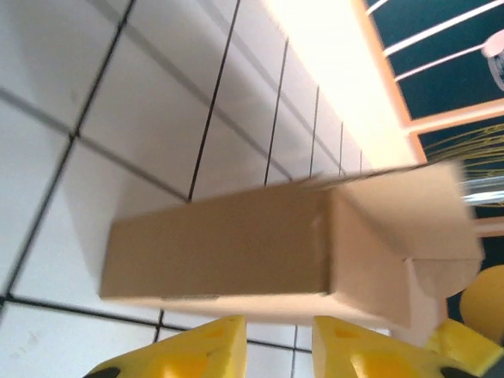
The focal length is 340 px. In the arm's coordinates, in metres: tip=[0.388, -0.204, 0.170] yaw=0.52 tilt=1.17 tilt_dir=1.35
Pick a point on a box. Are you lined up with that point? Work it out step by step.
Box: pixel (223, 249)
Going straight down, the gripper lands at: (17, 319)
Gap right in the picture ≈ 0.041 m
Gap up in the picture ≈ 0.034 m
Picture right, in the arm's axes = (cos(yaw), sin(yaw)) = (cos(0.52), sin(0.52)) = (0.868, 0.497)
Picture up, in the arm's axes = (-sin(yaw), cos(yaw)) = (-0.497, 0.868)
Move = gap right × picture right + gap up × picture up = 0.041 × (0.868, 0.497) + 0.034 × (-0.497, 0.868) = (0.019, 0.050) m
New position = tip + move = (0.388, -0.204) + (0.019, 0.050) = (0.407, -0.154) m
Length of the move = √(0.019² + 0.050²) = 0.053 m
Lined up (within 0.02 m)? 0.053 ≥ 0.02, so no
